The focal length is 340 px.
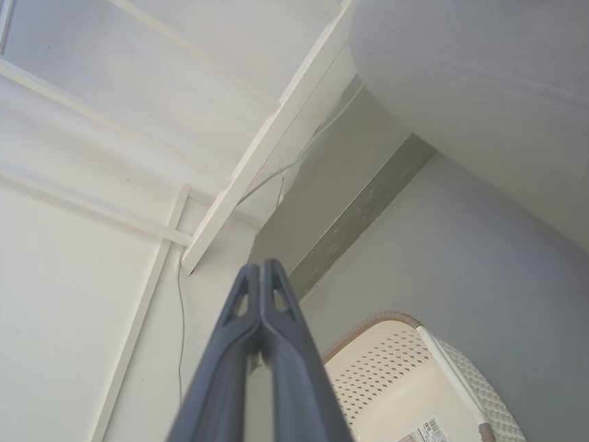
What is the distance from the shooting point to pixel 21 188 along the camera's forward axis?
0.712m

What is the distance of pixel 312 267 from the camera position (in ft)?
2.711

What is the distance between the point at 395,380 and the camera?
557 millimetres

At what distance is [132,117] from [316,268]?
0.665 meters

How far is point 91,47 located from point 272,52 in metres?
0.472

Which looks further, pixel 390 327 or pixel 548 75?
pixel 390 327

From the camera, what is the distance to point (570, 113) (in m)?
0.195

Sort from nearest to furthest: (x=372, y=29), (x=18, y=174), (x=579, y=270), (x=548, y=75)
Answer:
1. (x=548, y=75)
2. (x=372, y=29)
3. (x=579, y=270)
4. (x=18, y=174)

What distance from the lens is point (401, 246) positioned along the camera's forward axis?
2.297 feet

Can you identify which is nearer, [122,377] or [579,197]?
[579,197]

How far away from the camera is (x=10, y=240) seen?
68.2cm

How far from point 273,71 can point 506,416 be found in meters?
0.926

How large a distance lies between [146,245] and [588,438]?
0.900m

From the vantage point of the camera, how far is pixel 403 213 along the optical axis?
73.5 centimetres

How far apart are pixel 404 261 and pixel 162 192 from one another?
65.3cm

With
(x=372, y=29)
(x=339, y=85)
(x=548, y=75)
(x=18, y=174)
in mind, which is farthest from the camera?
(x=339, y=85)

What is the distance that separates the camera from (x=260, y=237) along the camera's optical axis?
3.437 ft

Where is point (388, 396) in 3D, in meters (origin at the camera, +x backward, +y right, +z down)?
(-0.564, 0.158, 0.295)

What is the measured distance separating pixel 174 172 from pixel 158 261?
26.5cm

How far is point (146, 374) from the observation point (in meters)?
0.813

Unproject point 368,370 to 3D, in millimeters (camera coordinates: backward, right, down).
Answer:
(-543, 118, 243)

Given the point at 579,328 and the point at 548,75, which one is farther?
the point at 579,328

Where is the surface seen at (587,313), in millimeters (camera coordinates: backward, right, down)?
(-425, 355, 112)
